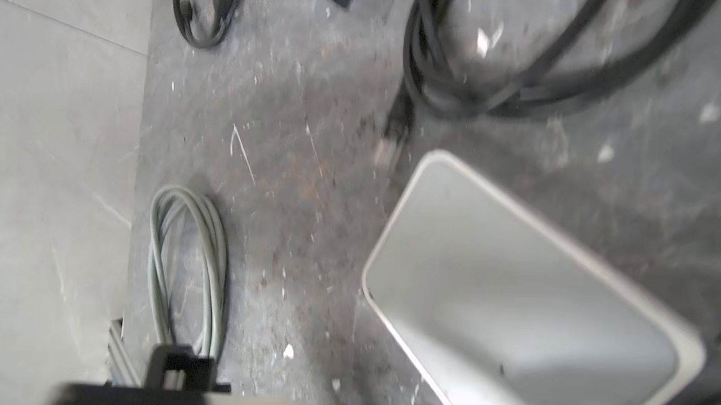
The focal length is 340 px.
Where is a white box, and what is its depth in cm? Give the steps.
Position in the image: (524, 314)
Edge pixels: (429, 385), (582, 246)
Apparent size = √((582 - 429)² + (385 - 246)²) = 207 px
True size ≈ 7.1 cm
Distance from the camera = focal length · true size / apparent size = 340 · 7.1 / 207 = 11.7 cm
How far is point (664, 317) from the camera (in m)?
0.09
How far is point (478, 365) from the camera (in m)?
0.12
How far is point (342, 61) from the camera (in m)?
0.20
